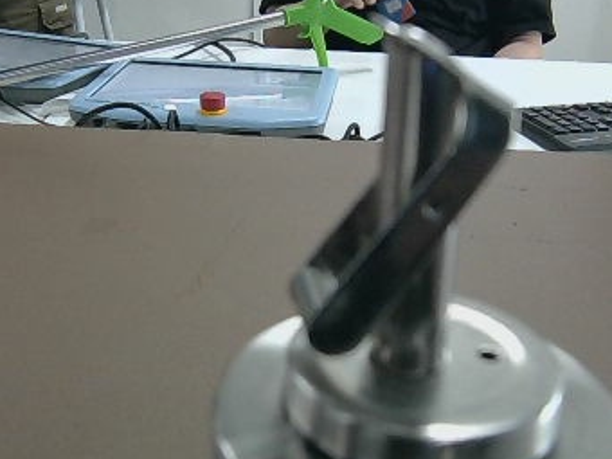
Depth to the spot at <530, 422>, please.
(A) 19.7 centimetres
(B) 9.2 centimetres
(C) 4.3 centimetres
B
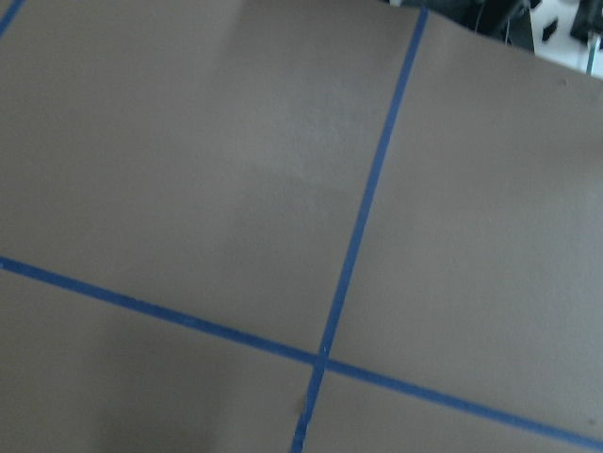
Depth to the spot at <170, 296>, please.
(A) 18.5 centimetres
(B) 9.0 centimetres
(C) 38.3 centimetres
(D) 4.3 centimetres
C
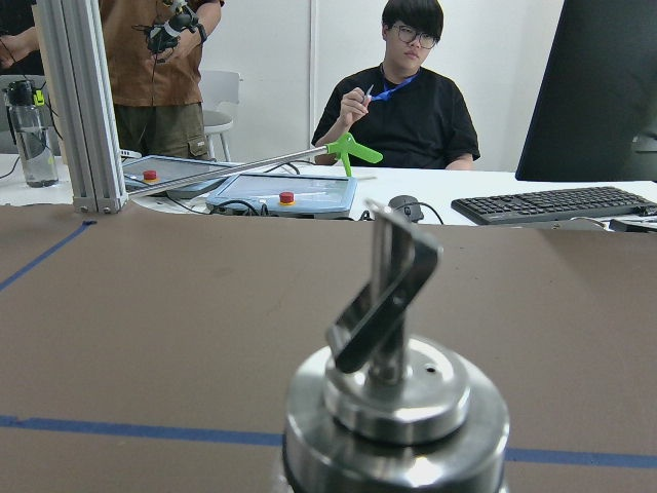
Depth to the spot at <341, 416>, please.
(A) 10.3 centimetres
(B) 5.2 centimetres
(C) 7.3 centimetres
A
